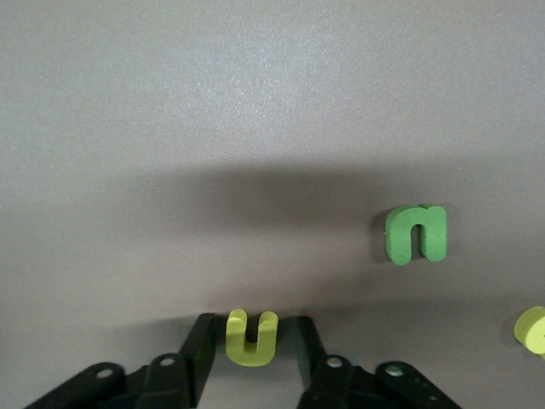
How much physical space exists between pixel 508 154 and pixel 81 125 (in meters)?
0.180

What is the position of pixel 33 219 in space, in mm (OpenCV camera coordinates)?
(-109, 5, 148)

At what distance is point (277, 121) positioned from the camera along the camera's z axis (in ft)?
0.447

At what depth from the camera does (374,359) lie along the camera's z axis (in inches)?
6.14

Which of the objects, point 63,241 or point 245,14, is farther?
point 63,241

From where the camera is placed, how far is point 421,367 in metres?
0.156

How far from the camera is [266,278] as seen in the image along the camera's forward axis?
15.0cm

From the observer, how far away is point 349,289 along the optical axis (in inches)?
5.88

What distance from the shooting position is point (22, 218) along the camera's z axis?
0.486 ft

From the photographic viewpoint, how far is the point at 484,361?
0.154 metres

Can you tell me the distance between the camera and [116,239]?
14.9 centimetres

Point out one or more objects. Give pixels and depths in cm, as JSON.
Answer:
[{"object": "yellow arch letter", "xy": [251, 356], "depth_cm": 14.9}]

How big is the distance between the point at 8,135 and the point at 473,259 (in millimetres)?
210

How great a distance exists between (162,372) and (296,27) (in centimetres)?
13.6

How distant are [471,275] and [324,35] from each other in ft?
0.397

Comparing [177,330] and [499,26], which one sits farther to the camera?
[177,330]

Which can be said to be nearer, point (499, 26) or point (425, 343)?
point (499, 26)

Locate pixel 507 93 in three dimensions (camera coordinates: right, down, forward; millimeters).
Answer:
(93, -46, 131)
